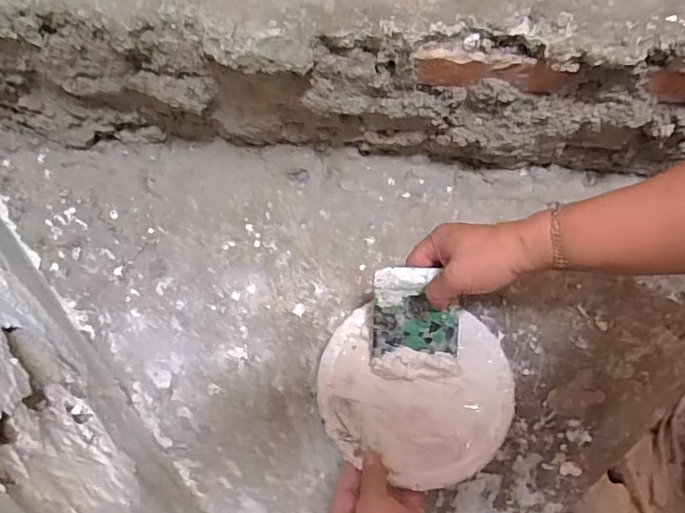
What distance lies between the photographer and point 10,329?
16.65 inches

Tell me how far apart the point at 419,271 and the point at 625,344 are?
0.786ft

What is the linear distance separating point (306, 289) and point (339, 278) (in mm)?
38

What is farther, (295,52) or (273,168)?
(273,168)

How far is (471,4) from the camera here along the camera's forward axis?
455mm

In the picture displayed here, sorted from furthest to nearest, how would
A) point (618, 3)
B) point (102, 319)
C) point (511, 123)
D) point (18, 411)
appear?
1. point (102, 319)
2. point (511, 123)
3. point (618, 3)
4. point (18, 411)

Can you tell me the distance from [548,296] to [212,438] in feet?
1.24

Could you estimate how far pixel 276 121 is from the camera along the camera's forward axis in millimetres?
581

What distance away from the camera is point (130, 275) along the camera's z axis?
0.61 metres

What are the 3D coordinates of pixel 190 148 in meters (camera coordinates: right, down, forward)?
(-0.181, -0.128, 0.644)

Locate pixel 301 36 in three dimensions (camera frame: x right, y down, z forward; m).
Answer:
(-0.035, -0.190, 0.469)

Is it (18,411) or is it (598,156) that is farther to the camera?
(598,156)

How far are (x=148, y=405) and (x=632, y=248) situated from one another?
465 mm

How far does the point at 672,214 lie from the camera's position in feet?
1.17

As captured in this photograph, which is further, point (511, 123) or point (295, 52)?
point (511, 123)

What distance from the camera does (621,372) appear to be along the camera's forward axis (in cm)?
54.5

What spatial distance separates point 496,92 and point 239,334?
35.5 centimetres

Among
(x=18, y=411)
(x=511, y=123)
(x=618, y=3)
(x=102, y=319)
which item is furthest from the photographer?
(x=102, y=319)

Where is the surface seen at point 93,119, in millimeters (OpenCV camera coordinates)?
(-278, -154, 605)

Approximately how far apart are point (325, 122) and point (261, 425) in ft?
1.05

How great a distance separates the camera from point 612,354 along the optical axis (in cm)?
55.2

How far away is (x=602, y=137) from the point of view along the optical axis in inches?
21.03

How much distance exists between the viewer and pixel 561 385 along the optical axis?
54.5 centimetres
